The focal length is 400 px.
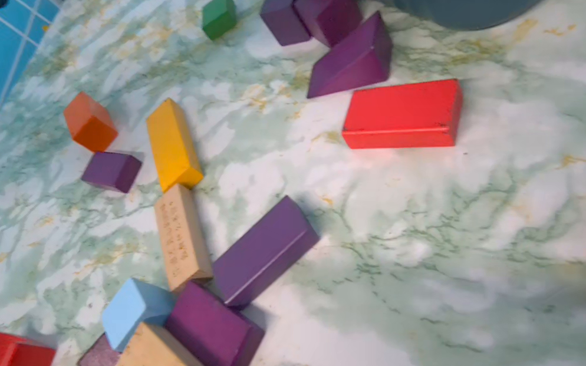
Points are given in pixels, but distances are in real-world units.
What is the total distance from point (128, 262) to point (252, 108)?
13.9 cm

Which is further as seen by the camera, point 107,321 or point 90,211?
point 90,211

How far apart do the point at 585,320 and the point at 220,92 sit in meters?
0.278

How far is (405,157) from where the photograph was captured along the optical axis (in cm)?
21.2

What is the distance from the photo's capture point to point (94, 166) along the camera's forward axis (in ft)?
1.150

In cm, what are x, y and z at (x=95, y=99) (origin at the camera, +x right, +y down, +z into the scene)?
(-21.5, -8.4, 44.8)

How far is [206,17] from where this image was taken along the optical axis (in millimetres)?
367

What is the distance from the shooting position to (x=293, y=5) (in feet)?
0.928

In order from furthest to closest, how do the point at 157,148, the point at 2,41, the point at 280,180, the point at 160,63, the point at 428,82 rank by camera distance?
the point at 2,41 → the point at 160,63 → the point at 157,148 → the point at 280,180 → the point at 428,82

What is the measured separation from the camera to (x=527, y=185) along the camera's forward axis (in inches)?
6.83

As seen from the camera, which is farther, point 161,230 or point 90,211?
point 90,211

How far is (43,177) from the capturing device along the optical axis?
16.74 inches

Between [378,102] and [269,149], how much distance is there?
0.269 feet

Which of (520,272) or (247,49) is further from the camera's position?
(247,49)

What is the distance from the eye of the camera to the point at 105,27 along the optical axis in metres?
0.530

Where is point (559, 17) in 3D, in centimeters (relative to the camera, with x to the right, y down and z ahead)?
(13.6, -7.8, 20.5)

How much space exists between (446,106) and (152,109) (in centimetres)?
27.0

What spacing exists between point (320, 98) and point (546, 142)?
13.5 cm

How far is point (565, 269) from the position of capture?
151 mm

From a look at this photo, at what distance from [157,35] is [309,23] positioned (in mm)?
229

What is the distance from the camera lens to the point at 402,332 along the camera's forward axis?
17.0 centimetres

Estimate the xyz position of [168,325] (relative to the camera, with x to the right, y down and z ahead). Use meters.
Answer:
(-0.071, 0.077, 0.223)

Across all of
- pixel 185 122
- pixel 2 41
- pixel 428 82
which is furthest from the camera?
pixel 2 41
